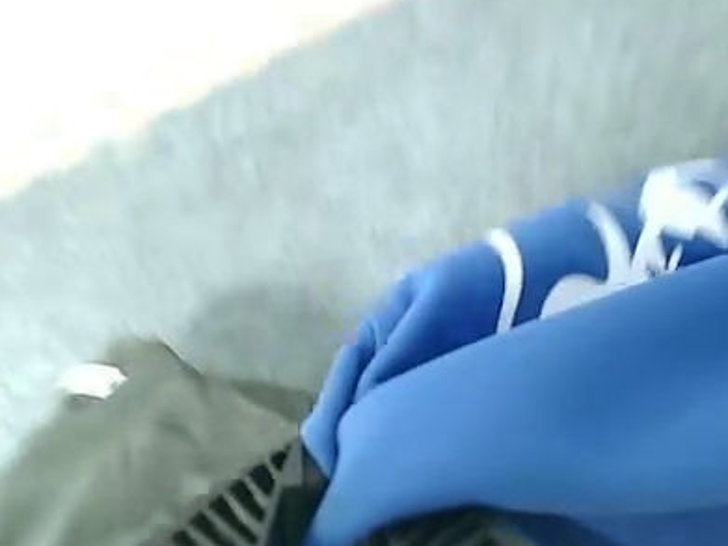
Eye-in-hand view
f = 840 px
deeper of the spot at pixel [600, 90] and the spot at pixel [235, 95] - The spot at pixel [235, 95].
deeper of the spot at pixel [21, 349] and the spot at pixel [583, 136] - The spot at pixel [21, 349].
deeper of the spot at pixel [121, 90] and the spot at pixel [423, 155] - The spot at pixel [121, 90].
